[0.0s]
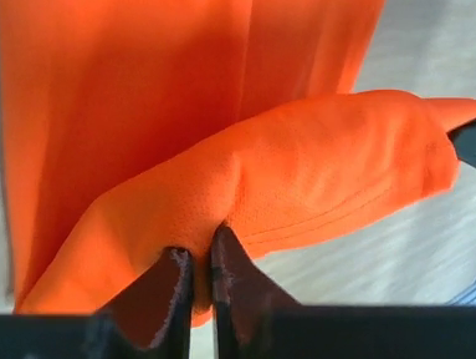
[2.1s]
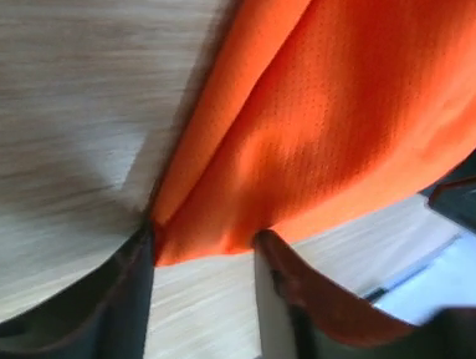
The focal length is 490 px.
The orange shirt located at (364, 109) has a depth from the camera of 12.1 cm.
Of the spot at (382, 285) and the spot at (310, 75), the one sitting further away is the spot at (382, 285).
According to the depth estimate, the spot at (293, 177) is 13.1 cm from the camera.
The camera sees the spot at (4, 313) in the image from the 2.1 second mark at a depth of 13.2 cm.
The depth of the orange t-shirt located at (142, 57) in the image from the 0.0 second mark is 18.8 cm.
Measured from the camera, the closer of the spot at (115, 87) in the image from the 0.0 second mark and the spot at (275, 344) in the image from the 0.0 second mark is the spot at (275, 344) in the image from the 0.0 second mark.
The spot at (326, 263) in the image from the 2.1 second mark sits 34.2 cm from the camera.
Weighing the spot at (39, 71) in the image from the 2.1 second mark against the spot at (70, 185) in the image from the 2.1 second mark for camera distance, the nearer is the spot at (39, 71) in the image from the 2.1 second mark.
